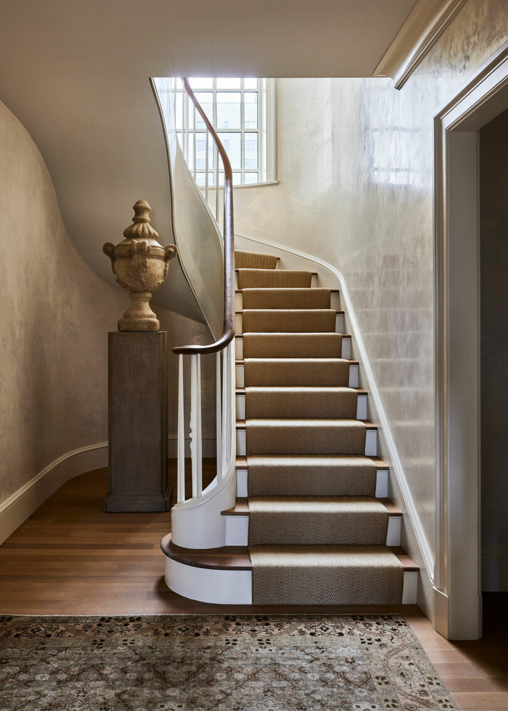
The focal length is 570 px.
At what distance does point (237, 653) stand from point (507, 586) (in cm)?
138

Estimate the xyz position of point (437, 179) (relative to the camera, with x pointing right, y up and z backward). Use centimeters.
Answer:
(74, 71, -229)

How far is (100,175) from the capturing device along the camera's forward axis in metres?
4.10

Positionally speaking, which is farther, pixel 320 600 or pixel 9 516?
pixel 9 516

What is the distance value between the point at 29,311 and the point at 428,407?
8.65 ft

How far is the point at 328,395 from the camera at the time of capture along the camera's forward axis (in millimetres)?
3514

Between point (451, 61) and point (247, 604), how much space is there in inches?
92.6

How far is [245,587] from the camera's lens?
2471 millimetres

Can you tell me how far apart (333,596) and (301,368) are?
159 cm

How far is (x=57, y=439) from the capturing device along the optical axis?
446cm

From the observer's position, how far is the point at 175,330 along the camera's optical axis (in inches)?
220

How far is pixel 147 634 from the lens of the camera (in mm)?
2195

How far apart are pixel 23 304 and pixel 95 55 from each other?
1605mm

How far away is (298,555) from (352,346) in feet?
5.81

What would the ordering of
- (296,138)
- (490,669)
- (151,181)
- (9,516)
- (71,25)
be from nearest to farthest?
(490,669) → (71,25) → (9,516) → (151,181) → (296,138)

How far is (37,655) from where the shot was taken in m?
2.04

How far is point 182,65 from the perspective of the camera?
2.79 metres

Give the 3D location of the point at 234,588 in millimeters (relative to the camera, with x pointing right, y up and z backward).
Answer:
(-86, -1011, -2473)

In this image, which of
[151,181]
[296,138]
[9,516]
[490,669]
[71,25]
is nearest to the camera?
[490,669]

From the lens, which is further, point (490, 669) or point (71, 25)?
point (71, 25)

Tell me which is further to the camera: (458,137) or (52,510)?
(52,510)

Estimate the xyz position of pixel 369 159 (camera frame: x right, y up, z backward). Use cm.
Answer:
(71, 120, -350)

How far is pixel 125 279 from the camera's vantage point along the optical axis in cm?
392
